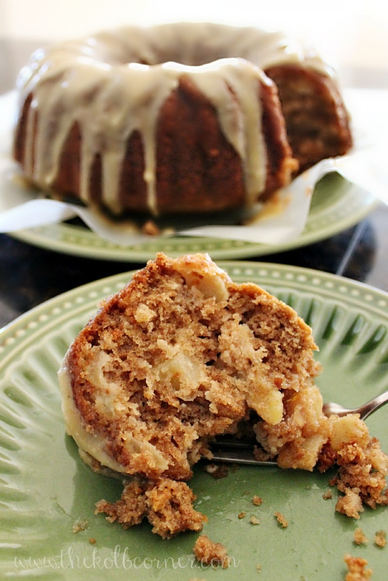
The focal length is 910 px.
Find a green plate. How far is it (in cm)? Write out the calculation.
Pixel: (320, 226)
Edge pixels: (11, 235), (375, 206)
Size in the image = sqrt((375 - 11)**2 + (235 - 206)**2) = 365 px
Actual size ~ 24.1 cm
Distance = focal length * actual size / size in the image = 910 * 24.1 / 365 = 60.1 cm
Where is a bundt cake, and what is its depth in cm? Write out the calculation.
Pixel: (174, 118)
Edge pixels: (16, 127), (344, 108)
Size in the image = sqrt((344 - 16)**2 + (127 - 108)**2) = 329 px
Actual size ~ 23.2 cm
Distance = focal length * actual size / size in the image = 910 * 23.2 / 329 = 64.2 cm
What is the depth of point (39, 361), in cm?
48.3
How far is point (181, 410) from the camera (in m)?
0.443
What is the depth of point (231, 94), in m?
0.621
